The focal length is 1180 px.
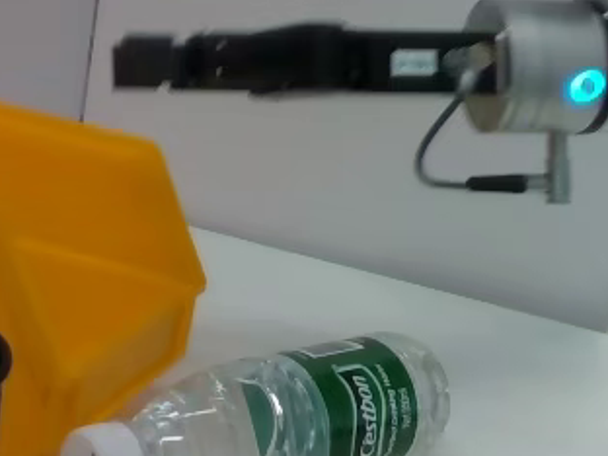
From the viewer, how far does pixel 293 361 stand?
485mm

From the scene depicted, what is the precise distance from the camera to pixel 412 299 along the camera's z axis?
31.32 inches

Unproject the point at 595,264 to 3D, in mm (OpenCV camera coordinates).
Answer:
(201, 25, 813)

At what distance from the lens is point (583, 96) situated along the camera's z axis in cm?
48.6

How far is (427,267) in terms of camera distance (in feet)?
2.761

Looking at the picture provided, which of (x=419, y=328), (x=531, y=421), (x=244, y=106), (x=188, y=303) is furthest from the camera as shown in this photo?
(x=244, y=106)

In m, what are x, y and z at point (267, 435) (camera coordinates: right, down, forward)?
(-0.014, 0.080, 0.458)

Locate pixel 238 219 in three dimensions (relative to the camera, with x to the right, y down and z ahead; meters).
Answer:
(-0.048, -0.006, 0.868)

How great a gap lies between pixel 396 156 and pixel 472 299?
115 millimetres

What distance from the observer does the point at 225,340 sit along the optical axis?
66.1 centimetres

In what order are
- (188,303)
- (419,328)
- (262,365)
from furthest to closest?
(419,328) → (188,303) → (262,365)

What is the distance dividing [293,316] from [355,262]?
0.475ft

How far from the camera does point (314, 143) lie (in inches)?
33.11

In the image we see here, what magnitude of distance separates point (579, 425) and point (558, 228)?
212 mm

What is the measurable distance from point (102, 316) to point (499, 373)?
250mm

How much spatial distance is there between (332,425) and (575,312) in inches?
15.50

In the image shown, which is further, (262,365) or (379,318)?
(379,318)

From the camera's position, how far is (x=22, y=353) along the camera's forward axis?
434 millimetres

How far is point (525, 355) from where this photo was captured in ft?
2.374

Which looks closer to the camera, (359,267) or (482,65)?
(482,65)

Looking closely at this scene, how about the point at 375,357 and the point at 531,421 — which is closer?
the point at 375,357

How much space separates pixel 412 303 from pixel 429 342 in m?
0.073

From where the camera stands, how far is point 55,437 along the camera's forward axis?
17.53 inches
